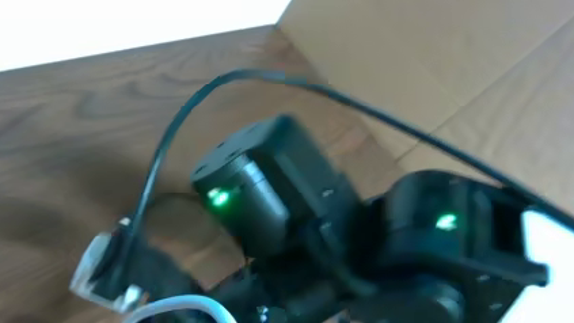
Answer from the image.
pixel (571, 213) depth estimate (cm):
81.3
dist pixel (539, 212) to the tan board located at (513, 42) (cm):
64.1
the tan board located at (513, 42) depth estimate (cm):
77.7
